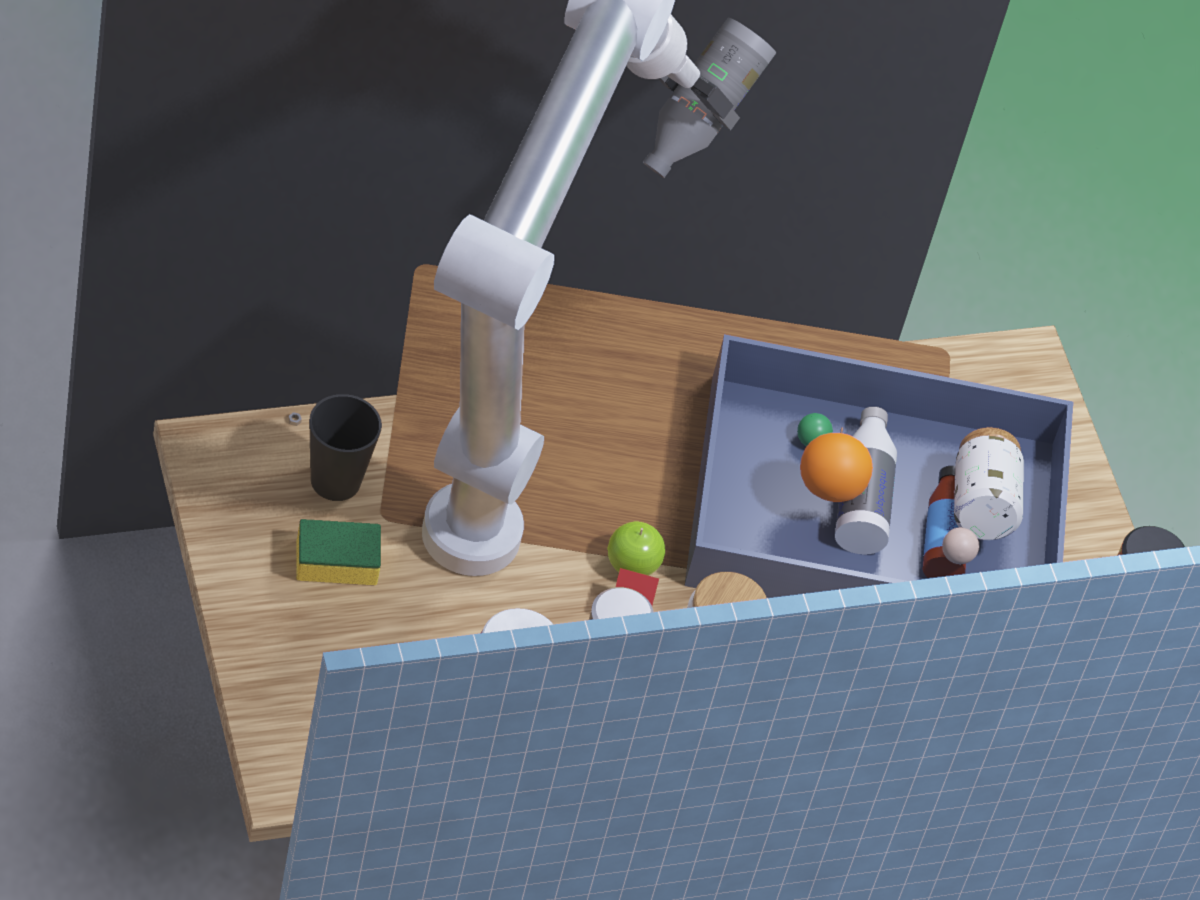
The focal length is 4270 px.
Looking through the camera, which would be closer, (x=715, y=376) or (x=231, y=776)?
(x=715, y=376)

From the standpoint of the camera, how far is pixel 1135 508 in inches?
224.54

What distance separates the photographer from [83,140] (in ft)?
19.085

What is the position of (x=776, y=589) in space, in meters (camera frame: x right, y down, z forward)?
(0.191, 0.151, 4.636)

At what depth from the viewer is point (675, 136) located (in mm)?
4735

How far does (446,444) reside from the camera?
449.5 cm

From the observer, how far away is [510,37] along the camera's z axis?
4.848m

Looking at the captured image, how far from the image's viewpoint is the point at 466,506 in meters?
4.558

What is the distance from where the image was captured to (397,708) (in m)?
3.956

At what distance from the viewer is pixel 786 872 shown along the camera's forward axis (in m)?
4.392

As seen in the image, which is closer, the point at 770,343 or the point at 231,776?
the point at 770,343

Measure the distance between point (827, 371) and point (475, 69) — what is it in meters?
0.533

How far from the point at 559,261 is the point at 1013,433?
0.665m

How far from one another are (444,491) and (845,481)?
0.435 meters

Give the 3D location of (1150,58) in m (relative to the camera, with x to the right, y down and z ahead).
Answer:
(0.801, -0.570, 6.223)

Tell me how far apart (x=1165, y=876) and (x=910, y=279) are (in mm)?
1073

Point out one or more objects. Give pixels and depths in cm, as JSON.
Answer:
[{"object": "sponge", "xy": [338, 552], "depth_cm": 456.2}, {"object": "bottle", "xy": [876, 500], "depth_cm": 468.6}]

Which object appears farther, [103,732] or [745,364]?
[103,732]
